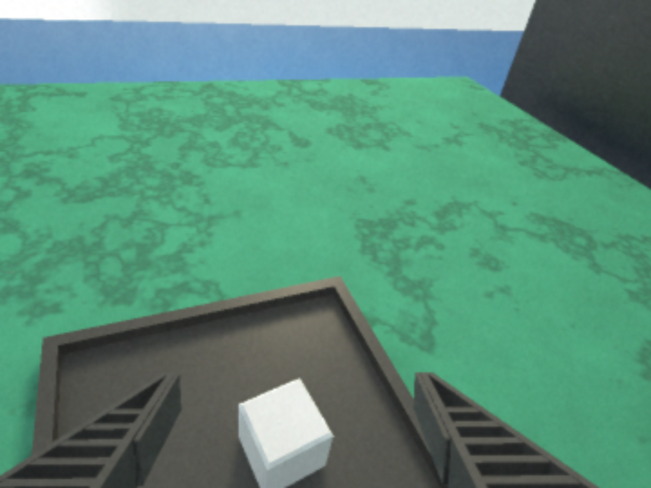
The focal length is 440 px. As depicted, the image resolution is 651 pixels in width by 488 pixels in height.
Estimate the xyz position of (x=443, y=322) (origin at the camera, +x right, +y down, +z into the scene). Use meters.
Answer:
(0.071, 0.046, 0.266)

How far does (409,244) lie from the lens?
12.59 inches

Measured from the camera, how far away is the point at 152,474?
7.08 inches

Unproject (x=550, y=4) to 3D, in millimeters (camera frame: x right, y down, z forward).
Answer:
(307, -327, 593)

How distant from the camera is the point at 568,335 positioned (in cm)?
27.1

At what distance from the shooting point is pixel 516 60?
661 millimetres

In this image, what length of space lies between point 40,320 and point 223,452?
0.125m

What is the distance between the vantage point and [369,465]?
0.194m

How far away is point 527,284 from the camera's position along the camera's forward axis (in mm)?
302

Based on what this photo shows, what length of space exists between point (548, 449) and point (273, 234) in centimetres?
20.1

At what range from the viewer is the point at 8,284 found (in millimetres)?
247

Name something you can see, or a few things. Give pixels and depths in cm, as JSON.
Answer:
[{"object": "tray", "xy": [208, 465], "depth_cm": 18.5}, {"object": "cube", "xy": [283, 436], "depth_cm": 17.0}]

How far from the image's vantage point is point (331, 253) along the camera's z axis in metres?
0.302
